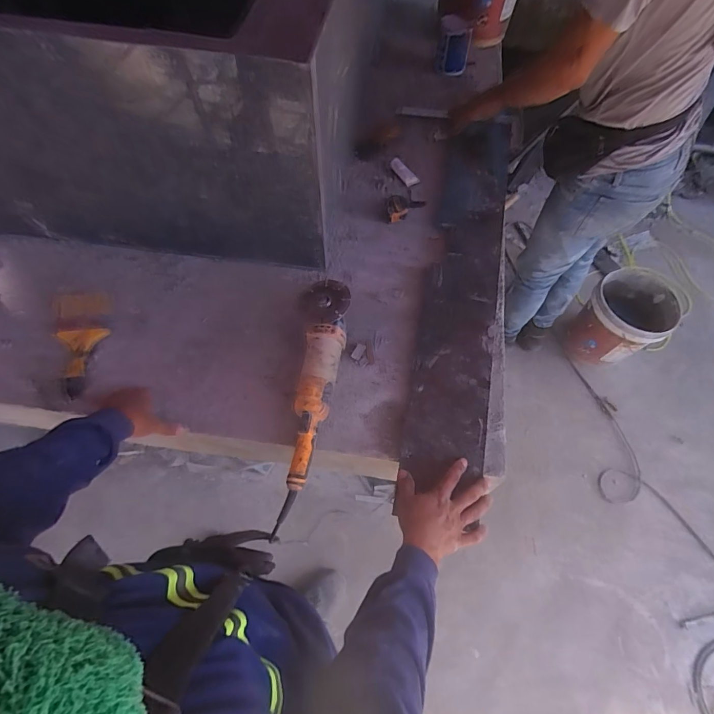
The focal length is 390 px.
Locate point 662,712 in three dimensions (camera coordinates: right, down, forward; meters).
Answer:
(0.901, 1.050, 1.098)

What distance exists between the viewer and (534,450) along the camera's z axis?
4.935ft

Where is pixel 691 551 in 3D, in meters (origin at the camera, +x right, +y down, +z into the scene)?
(1.142, 0.666, 1.289)

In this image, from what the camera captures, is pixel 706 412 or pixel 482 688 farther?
pixel 706 412

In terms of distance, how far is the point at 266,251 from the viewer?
890mm

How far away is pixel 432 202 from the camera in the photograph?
1028mm

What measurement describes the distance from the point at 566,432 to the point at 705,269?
3.892 feet

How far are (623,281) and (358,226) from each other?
118.1 centimetres

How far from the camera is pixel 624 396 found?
61.57 inches

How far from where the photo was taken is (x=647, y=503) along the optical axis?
1373 mm

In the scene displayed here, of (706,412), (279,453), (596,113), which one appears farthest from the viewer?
(706,412)

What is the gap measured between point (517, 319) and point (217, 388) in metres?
1.144

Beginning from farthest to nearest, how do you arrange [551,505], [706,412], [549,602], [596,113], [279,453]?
1. [706,412]
2. [551,505]
3. [549,602]
4. [596,113]
5. [279,453]

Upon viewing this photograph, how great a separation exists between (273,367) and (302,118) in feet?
1.386

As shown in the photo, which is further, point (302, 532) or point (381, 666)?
point (302, 532)

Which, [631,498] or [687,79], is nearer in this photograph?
[687,79]

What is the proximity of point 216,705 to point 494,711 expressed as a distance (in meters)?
1.231

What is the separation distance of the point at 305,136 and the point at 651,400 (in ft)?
5.494

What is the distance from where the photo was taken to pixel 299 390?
0.704 m

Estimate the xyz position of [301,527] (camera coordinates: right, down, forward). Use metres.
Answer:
(-0.189, 0.578, 1.321)

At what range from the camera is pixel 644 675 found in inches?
45.00

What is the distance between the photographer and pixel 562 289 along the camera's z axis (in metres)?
1.394

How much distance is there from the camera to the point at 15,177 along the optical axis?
2.637ft
